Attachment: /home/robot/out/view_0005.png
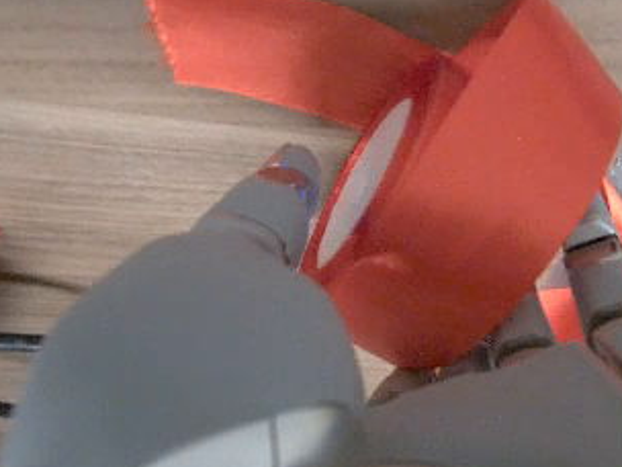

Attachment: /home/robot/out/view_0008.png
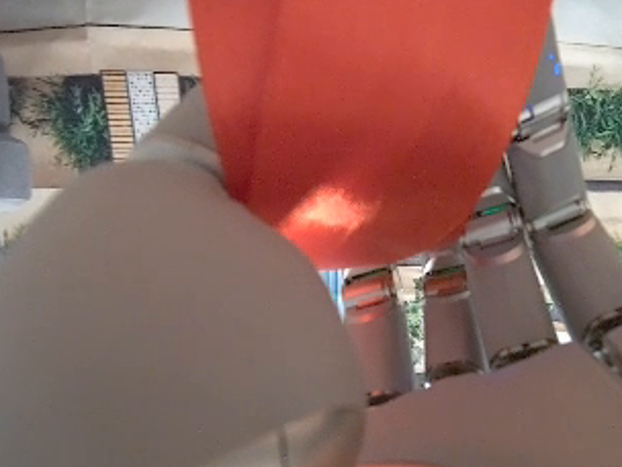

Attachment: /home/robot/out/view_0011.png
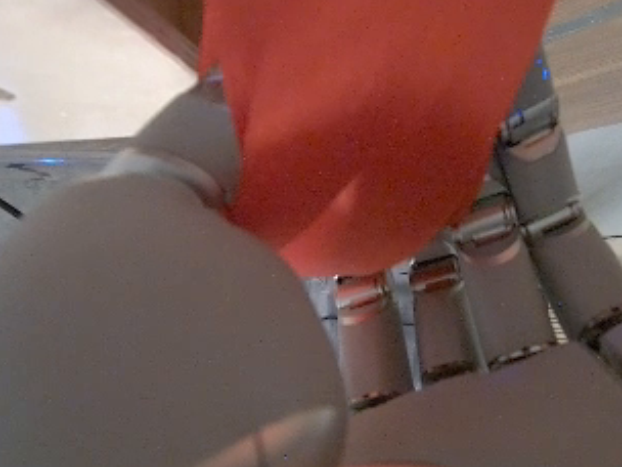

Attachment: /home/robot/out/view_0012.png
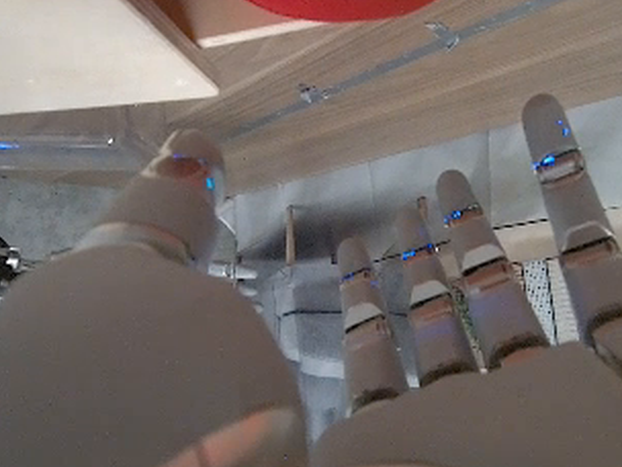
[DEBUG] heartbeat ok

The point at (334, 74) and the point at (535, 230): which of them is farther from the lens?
the point at (535, 230)
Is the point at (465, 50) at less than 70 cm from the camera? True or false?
true
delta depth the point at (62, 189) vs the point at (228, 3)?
70.9 cm
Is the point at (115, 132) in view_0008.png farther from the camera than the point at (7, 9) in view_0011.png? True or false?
true
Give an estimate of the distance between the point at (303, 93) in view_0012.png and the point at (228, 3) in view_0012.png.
30.8 cm
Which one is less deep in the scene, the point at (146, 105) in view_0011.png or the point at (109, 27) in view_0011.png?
the point at (109, 27) in view_0011.png
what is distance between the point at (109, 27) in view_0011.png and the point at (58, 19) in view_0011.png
1.0 cm
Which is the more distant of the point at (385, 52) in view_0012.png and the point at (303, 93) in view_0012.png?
the point at (303, 93) in view_0012.png
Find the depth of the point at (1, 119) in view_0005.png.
20.3 cm
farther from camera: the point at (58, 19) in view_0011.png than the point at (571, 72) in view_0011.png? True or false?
false
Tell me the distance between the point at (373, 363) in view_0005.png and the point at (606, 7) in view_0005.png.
22.4 cm
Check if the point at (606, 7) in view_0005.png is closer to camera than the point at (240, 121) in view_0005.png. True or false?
true
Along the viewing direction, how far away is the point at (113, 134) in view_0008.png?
63.6 cm
